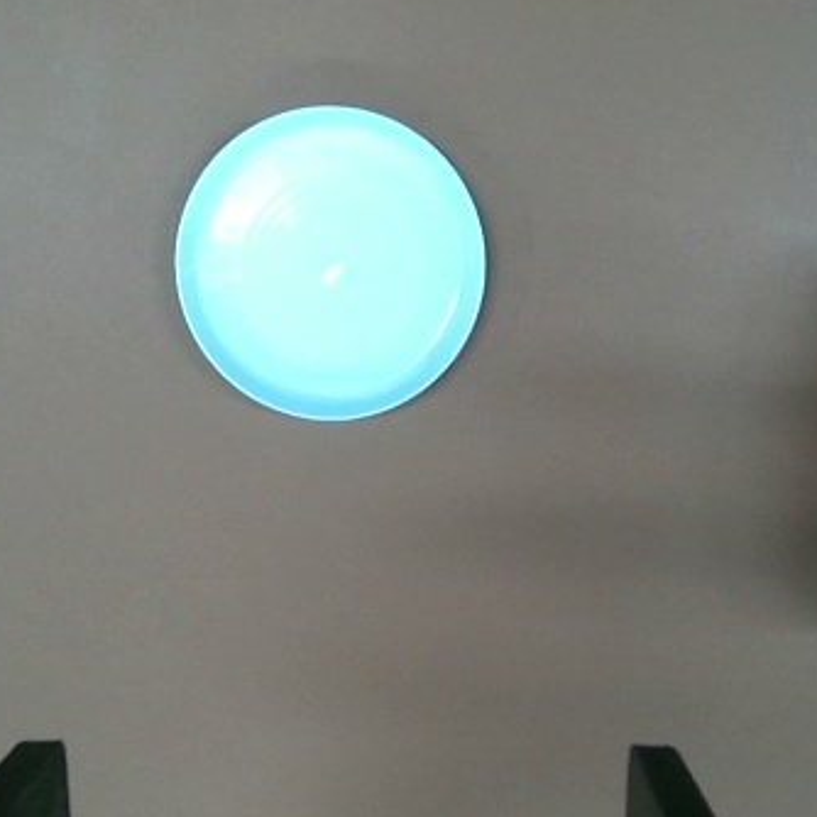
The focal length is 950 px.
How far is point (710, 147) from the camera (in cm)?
57.9
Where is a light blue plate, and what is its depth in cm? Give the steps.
Location: (331, 240)
Endpoints: (331, 106), (331, 419)
Size in the image = 419 - 106 = 313 px
Physical size ≈ 18.6 cm
Distance = focal length * physical size / size in the image = 950 * 18.6 / 313 = 56.5 cm
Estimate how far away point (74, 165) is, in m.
0.571
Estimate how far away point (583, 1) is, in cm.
56.2
